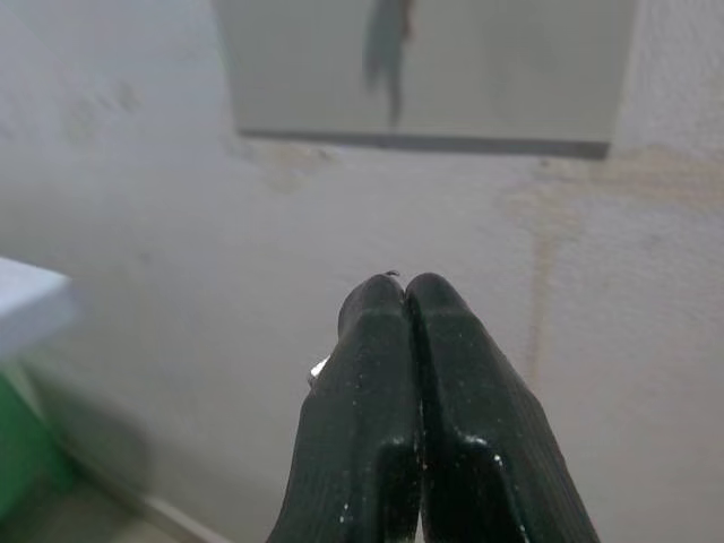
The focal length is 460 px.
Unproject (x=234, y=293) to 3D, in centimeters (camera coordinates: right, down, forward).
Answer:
(-12.7, 2.9, 47.0)

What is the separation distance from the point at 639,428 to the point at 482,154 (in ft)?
0.695

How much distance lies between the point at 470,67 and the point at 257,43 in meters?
0.157

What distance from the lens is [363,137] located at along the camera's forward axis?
311 millimetres

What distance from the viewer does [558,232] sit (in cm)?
27.4

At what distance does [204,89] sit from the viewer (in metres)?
0.372

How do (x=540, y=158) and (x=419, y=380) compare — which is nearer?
(x=419, y=380)

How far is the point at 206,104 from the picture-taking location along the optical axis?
377mm

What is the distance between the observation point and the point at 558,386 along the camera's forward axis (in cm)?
32.1

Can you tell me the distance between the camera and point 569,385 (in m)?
0.316

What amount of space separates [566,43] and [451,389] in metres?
0.229

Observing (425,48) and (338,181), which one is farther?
(338,181)

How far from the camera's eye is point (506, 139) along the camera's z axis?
26.4 centimetres

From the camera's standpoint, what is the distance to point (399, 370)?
6.5cm

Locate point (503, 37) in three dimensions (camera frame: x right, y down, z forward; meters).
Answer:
(0.077, -0.120, 0.239)

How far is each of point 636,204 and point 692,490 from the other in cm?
20.6

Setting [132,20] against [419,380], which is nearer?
[419,380]
